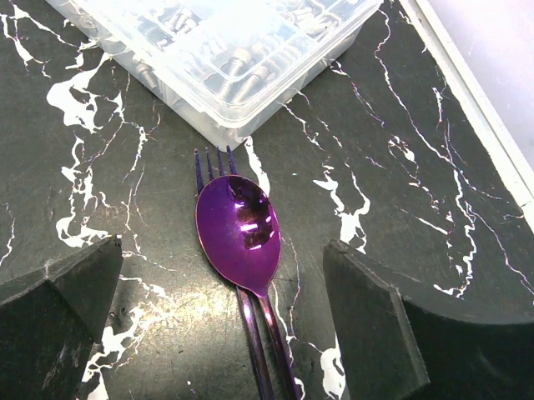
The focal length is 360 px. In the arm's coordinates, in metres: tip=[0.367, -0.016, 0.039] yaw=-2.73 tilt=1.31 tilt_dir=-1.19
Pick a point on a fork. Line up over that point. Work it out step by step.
Fork: at (244, 296)
Where the gripper would land: (217, 255)
Offset right in the image ≈ 0.013 m
Offset up in the image ≈ -0.015 m
Image right, in the arm's axes = (cos(yaw), sin(yaw)) = (cos(-2.73), sin(-2.73)) = (-0.916, -0.400)
Image up, in the arm's axes = (-sin(yaw), cos(yaw)) = (0.400, -0.916)
Move = offset right · image right + offset up · image up = 0.013 · (-0.916, -0.400) + (-0.015) · (0.400, -0.916) = (-0.018, 0.009) m
Goal = tip + move = (0.367, -0.016) + (-0.018, 0.009) = (0.349, -0.007) m
Length of the move = √((-0.018)² + 0.009²) = 0.02012 m
Lined up to begin with (within 0.02 m)? 0.02012 ≥ 0.02, so no
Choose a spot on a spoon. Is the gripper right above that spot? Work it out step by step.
Spoon: at (236, 218)
Where the gripper would land: (217, 255)
Offset right in the image ≈ 0.008 m
Offset up in the image ≈ 0.015 m
Image right, in the arm's axes = (cos(yaw), sin(yaw)) = (cos(-2.73), sin(-2.73)) = (-0.916, -0.400)
Image up, in the arm's axes = (-sin(yaw), cos(yaw)) = (0.400, -0.916)
Move = offset right · image right + offset up · image up = 0.008 · (-0.916, -0.400) + 0.015 · (0.400, -0.916) = (-0.001, -0.017) m
Goal = tip + move = (0.367, -0.016) + (-0.001, -0.017) = (0.366, -0.033) m
Length of the move = √((-0.001)² + (-0.017)²) = 0.017 m
Lined up (within 0.02 m)? 0.017 < 0.02, so yes
